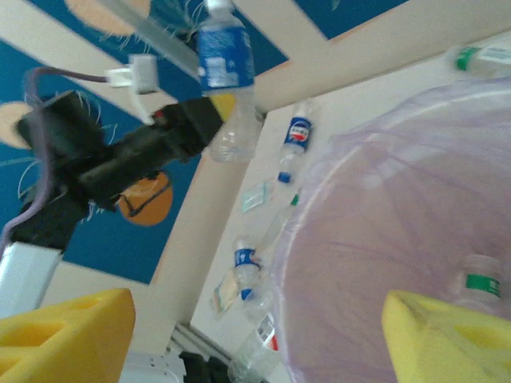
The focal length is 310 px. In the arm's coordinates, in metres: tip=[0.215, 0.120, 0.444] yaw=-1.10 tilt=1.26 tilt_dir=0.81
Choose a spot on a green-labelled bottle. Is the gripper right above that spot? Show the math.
Green-labelled bottle: pixel (479, 282)
Where the gripper would land: right of the picture
Gap right in the picture ≈ -0.009 m
Gap up in the picture ≈ 0.113 m
Picture right, in the arm's axes = (cos(yaw), sin(yaw)) = (cos(-1.10), sin(-1.10)) = (0.454, -0.891)
Picture up, in the arm's axes = (-sin(yaw), cos(yaw)) = (0.891, 0.454)
Move = gap right × picture right + gap up × picture up = -0.009 × (0.454, -0.891) + 0.113 × (0.891, 0.454) = (0.097, 0.059) m
Target = tip + move = (0.215, 0.120) + (0.097, 0.059) = (0.312, 0.179) m
Distance to move = √(0.097² + 0.059²) = 0.114 m
Lined up (within 0.02 m)? 0.114 ≥ 0.02, so no
